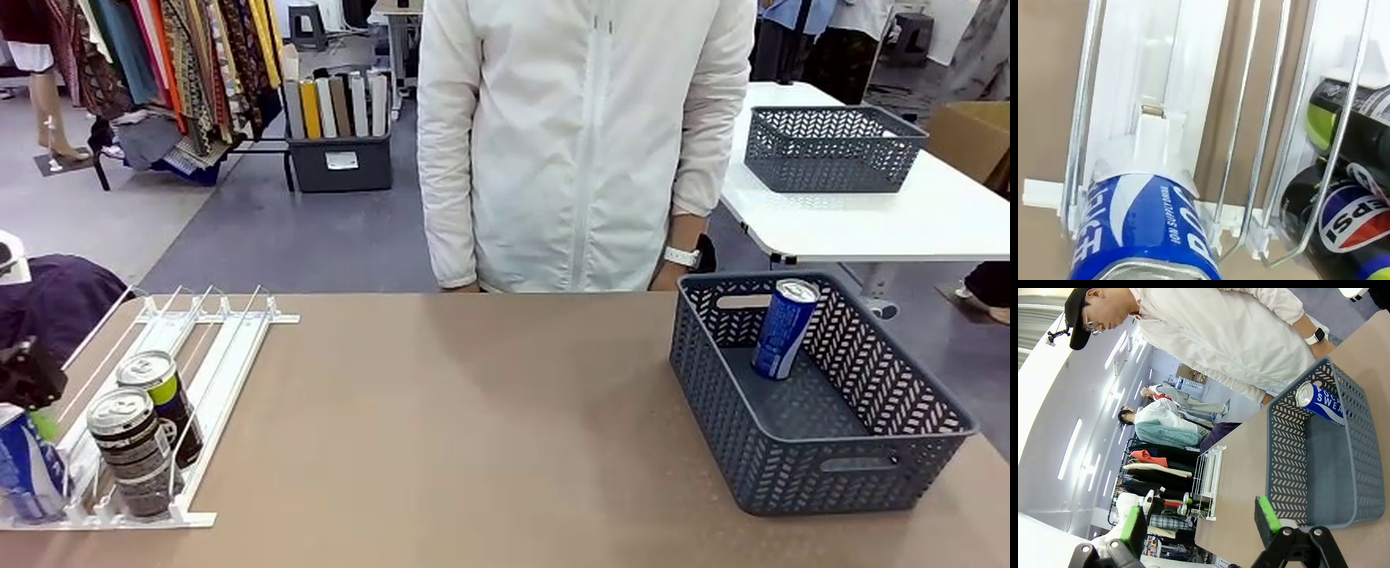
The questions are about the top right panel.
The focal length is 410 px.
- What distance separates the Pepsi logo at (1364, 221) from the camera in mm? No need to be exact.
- 178 mm
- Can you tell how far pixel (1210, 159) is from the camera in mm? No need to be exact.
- 248 mm
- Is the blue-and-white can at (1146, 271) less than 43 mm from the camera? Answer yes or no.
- No
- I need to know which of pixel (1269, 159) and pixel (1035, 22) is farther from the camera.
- Pixel (1269, 159)
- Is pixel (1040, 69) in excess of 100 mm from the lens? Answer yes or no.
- Yes
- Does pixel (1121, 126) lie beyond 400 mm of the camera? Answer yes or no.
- No
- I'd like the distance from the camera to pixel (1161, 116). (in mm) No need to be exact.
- 215 mm
